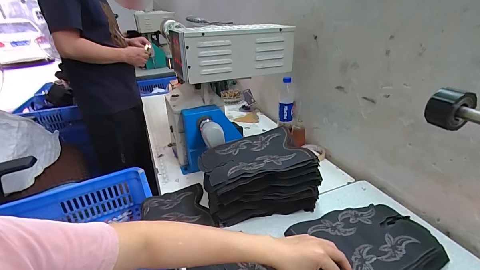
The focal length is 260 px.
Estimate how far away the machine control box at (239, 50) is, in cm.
77.4
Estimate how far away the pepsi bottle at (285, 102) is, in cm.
97.6
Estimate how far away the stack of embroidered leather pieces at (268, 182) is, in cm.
65.7
